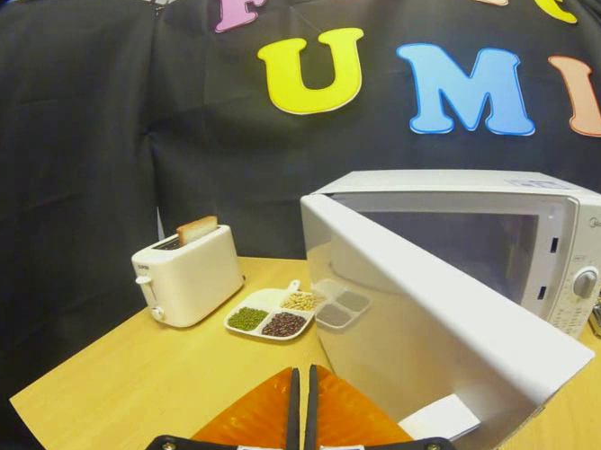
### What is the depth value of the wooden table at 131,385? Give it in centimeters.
around 32.8 centimeters

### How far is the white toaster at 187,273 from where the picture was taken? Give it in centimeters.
around 48.4 centimeters

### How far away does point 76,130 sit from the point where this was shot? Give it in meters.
around 0.626 meters

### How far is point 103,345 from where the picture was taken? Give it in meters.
around 0.435 meters

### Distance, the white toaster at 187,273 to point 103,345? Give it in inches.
around 10.1 inches

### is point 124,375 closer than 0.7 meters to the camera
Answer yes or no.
yes

